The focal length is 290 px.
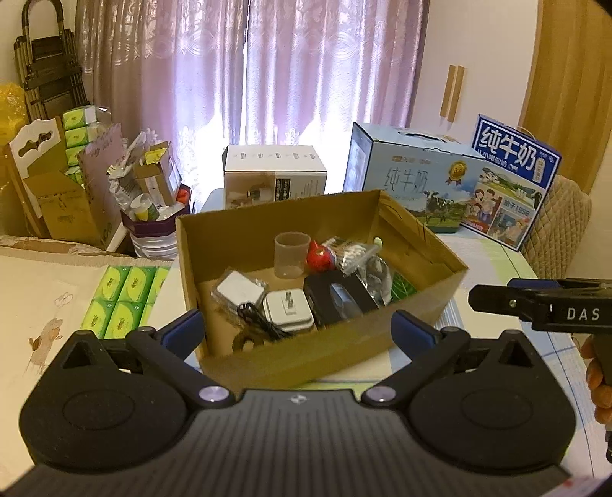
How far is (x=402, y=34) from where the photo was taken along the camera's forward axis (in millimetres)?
984

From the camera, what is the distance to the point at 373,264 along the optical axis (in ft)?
1.37

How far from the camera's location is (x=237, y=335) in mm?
348

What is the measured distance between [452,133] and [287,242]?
0.80 metres

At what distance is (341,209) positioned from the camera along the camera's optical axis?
17.60 inches

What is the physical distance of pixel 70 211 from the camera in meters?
0.77

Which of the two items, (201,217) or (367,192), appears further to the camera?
(367,192)

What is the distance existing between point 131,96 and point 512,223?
5.603 ft

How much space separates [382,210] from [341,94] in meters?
1.03

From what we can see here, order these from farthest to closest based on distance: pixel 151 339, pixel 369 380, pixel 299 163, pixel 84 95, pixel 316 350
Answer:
pixel 84 95 → pixel 299 163 → pixel 369 380 → pixel 316 350 → pixel 151 339

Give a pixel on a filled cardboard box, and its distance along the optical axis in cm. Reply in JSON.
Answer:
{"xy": [344, 344], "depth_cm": 27.7}

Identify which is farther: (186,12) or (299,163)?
(186,12)

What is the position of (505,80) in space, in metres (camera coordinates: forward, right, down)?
(0.535, 0.569, -0.447)

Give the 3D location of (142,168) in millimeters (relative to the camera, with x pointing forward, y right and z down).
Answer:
(849, -533, -255)

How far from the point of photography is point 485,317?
0.41 meters

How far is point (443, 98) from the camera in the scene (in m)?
0.90

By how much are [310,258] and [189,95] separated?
1.24 meters

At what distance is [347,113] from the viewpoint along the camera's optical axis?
1292mm
